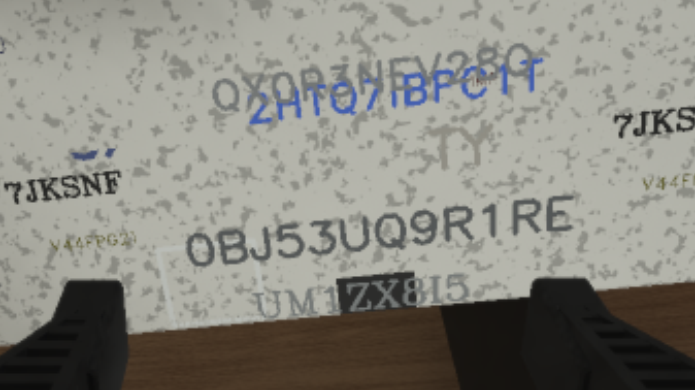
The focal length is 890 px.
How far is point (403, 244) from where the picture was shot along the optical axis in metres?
0.28

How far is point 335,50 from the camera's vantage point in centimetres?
25.2

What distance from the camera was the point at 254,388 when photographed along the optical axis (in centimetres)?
75.7

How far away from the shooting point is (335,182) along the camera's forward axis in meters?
0.27

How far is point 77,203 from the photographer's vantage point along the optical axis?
0.877 feet

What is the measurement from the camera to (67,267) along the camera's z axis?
10.88 inches

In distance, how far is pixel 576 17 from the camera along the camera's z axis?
25.1cm

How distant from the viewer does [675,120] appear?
265 millimetres
